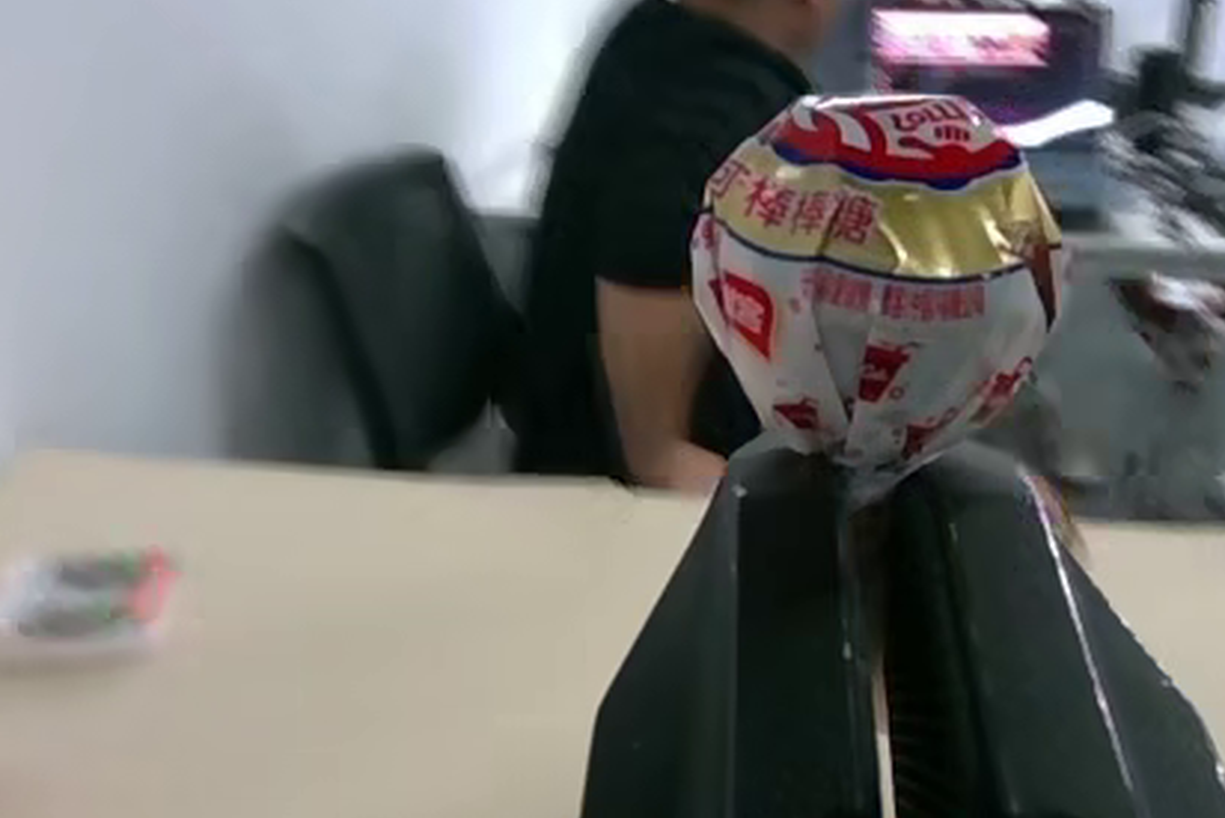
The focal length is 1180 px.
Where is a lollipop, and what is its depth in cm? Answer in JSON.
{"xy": [872, 281], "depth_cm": 7.8}
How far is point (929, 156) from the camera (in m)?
0.084
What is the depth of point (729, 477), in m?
0.081
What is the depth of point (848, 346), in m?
0.079
